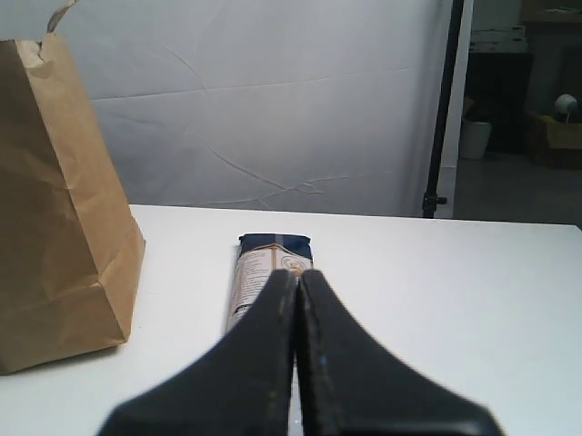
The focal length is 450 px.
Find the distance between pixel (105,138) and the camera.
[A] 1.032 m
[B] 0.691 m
[A]
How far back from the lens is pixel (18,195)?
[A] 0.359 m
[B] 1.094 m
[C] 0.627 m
[A]
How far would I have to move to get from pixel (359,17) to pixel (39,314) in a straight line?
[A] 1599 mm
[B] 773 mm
[B]
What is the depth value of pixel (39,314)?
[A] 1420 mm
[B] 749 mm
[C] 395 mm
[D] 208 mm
[C]
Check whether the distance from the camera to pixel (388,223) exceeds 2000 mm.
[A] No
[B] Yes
[A]
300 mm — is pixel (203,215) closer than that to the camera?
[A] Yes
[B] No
[B]
